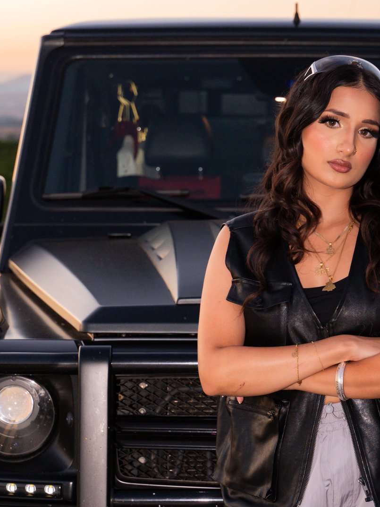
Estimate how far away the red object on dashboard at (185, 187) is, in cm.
380.7
